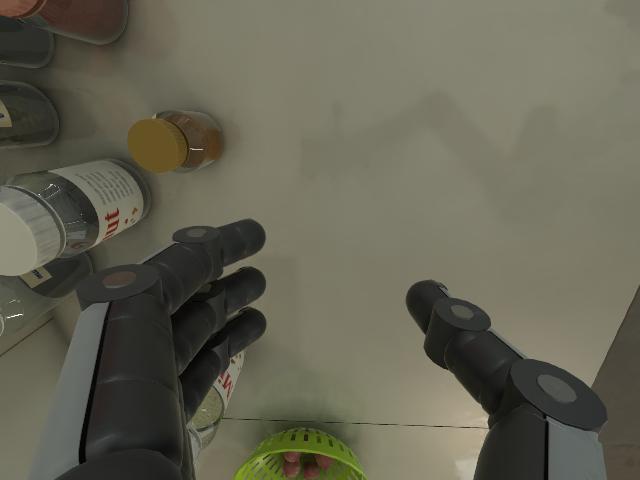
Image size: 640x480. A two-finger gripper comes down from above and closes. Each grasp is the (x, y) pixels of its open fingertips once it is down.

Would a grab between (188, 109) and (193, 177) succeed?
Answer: Yes

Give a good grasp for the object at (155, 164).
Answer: [[161, 104], [186, 178]]

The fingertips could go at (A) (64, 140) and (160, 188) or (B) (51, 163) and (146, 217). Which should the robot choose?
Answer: B

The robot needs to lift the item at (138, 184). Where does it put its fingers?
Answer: [[73, 146], [138, 232]]

